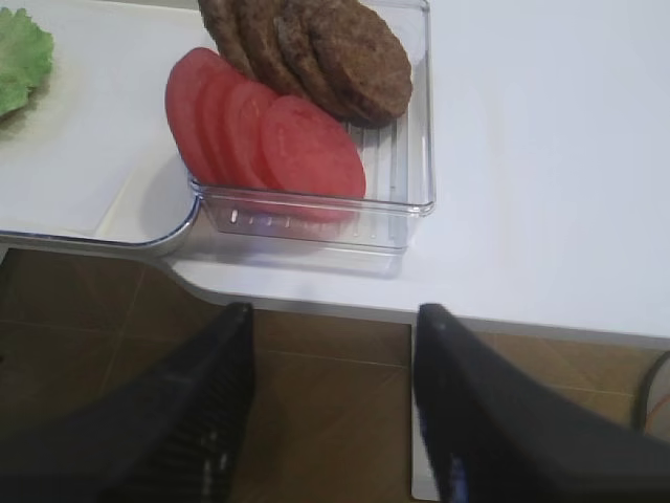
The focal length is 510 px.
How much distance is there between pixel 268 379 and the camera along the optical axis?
3.404ft

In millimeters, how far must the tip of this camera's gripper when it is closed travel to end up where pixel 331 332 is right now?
994

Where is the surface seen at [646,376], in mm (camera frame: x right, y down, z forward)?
(671, 306, 1121)

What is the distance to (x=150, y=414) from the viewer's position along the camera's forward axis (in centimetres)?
7.0

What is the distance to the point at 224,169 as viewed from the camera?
0.893ft

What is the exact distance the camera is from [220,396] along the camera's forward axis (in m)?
0.09

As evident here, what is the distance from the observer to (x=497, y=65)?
0.41 m

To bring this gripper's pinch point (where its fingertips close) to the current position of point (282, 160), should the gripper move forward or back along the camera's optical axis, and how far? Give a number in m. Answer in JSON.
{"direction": "forward", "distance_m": 0.167}

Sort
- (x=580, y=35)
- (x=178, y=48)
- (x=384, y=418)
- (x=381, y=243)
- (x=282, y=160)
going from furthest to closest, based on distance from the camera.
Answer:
(x=384, y=418) > (x=580, y=35) > (x=178, y=48) > (x=381, y=243) > (x=282, y=160)

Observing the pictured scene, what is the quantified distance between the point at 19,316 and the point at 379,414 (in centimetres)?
77.5

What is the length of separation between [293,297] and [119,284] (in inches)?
37.81

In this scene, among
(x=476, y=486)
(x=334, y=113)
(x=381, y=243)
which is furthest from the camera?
(x=334, y=113)

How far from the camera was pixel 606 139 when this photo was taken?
376 mm

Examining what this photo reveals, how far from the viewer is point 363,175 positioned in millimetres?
331

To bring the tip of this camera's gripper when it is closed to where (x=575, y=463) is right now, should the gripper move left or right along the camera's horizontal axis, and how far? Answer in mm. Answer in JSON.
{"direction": "right", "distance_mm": 26}

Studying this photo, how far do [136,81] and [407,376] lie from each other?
846 millimetres

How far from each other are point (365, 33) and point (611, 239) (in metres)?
0.21

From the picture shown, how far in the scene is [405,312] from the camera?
0.29 metres

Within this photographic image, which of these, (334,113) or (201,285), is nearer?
(201,285)

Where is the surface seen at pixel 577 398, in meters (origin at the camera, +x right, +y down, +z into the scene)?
(0.504, 0.343, 1.086)

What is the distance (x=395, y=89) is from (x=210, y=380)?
0.30 meters

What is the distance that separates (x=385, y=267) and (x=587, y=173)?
0.543 feet

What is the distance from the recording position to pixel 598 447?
6.0 centimetres

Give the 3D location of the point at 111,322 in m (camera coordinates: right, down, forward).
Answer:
(-0.478, 0.182, 1.086)

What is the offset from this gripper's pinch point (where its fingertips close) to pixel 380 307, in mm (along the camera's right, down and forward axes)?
(25, 16, 169)

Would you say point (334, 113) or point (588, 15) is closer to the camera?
point (334, 113)

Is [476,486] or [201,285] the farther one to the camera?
[201,285]
